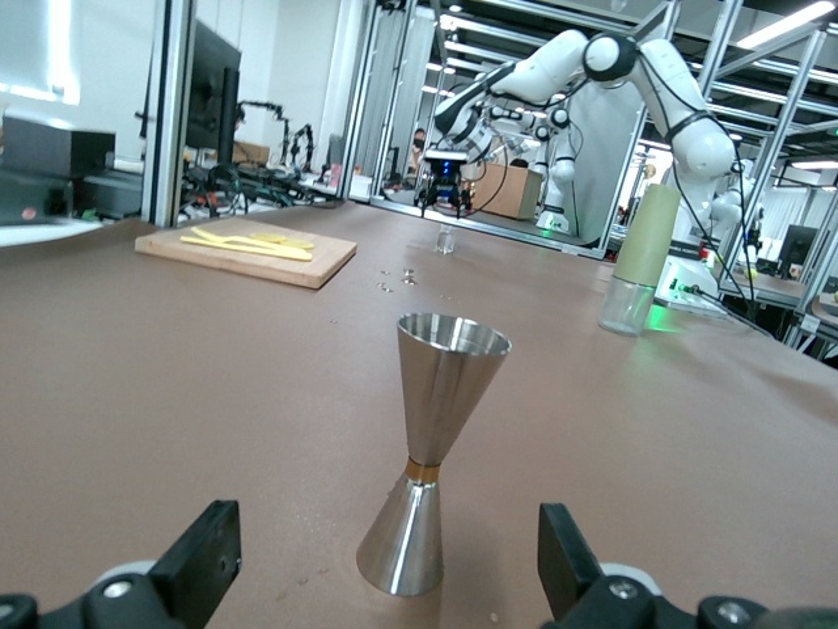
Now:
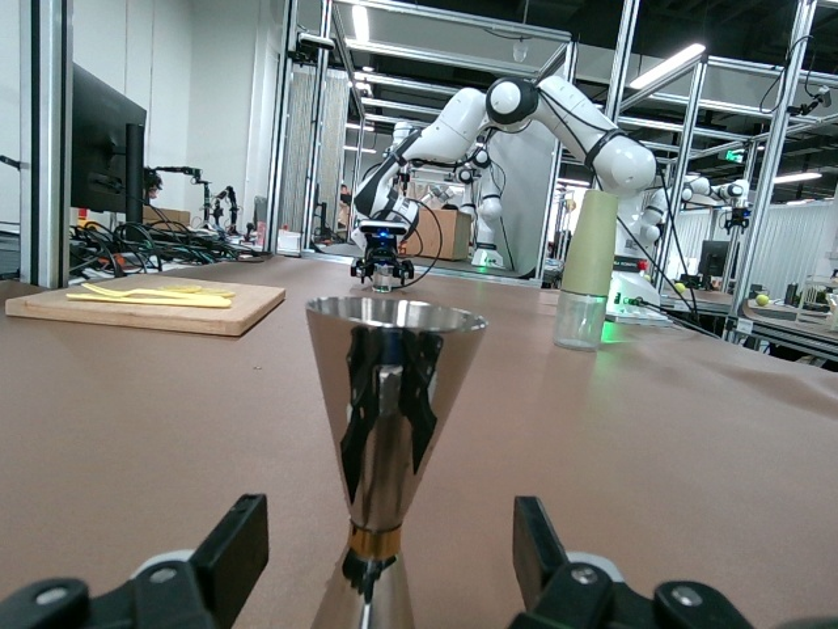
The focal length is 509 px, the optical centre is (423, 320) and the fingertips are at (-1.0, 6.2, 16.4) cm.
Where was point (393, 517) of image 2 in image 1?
[435, 458]
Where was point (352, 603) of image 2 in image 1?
[405, 506]
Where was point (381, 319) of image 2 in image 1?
[442, 336]
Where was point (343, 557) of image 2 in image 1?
[403, 477]
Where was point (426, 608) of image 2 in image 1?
[450, 521]
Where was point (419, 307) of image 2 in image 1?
[470, 325]
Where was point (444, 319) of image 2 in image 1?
[484, 340]
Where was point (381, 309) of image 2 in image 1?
[444, 326]
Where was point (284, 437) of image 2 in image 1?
[355, 385]
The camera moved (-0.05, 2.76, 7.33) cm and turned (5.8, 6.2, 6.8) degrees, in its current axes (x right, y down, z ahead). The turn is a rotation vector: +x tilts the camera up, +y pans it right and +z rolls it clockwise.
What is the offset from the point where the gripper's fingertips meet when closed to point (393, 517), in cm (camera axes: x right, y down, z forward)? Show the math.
Same point in image 1: (435, 458)
Lens distortion: small
Without the rotation = (435, 458) rotated by (-5.8, -6.2, -6.8) degrees = (399, 516)
Disparity in x = 399 - 393 = 6 px, too small to triangulate
Depth ≈ 13.6 cm
Right of the camera = (x - centre x) * depth / focal length = (393 - 423) * 13.6 / 509 = -0.8 cm
Down from the camera = (y - centre y) * depth / focal length = (517 - 320) * 13.6 / 509 = 5.3 cm
Offset = (right, down, depth) - fingertips = (-0.8, 5.3, 13.6) - (-1.0, 6.2, 16.4) = (0.2, -0.9, -2.8) cm
Would closing now pinch that exact spot? maybe
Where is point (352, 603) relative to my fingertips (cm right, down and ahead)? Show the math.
Same point in image 1: (405, 506)
Lens distortion: small
Without the rotation = (405, 506) rotated by (-5.8, -6.2, -6.8) degrees = (374, 573)
Disparity in y = 573 - 603 = -30 px
Pixels from centre = 573 - 320 = 253 px
Depth = (focal length * move down - pixels from centre * move ahead) / disparity = (509 * 2.76 - 253 * 7.33) / (-30) = (1404.84 - 1854.49) / (-30) = -449.65 / (-30) = 15.0 cm
Right of the camera = (x - centre x) * depth / focal length = (352 - 423) * 15.0 / 509 = -2.1 cm
Down from the camera = (y - centre y) * depth / focal length = (603 - 320) * 15.0 / 509 = 8.3 cm
Offset = (right, down, depth) - fingertips = (-2.1, 8.3, 15.0) - (-1.0, 6.2, 16.4) = (-1.1, 2.1, -1.4) cm
Would closing now pinch that exact spot? no
